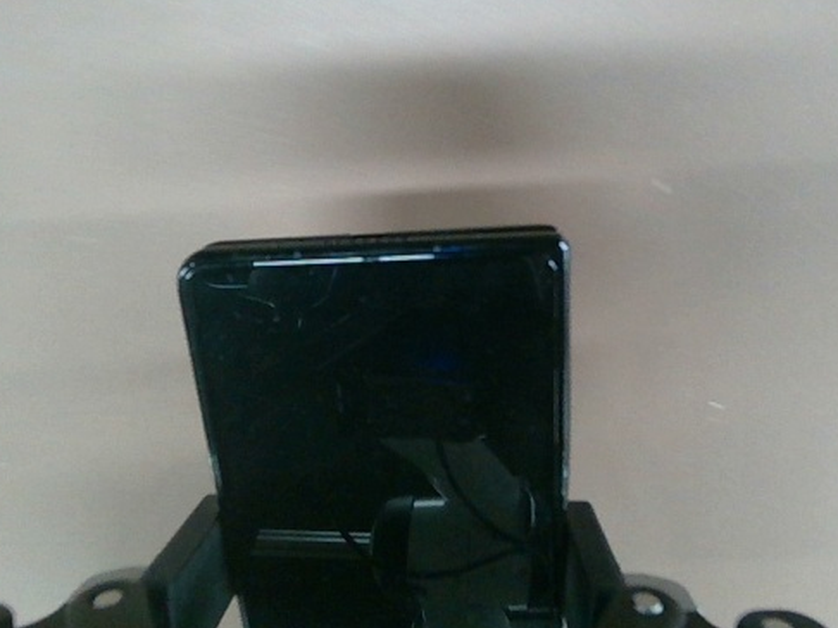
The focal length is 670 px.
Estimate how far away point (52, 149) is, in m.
0.211
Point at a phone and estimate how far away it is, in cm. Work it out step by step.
Position in the image: (376, 373)
Edge pixels: (213, 463), (567, 458)
Apparent size = √((567 − 213)² + (463 − 458)²) = 354 px
Actual size ≈ 6.9 cm
Depth = focal length × actual size ÷ apparent size = 670 × 6.9 ÷ 354 = 13.1 cm
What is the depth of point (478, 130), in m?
0.210
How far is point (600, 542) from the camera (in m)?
0.130
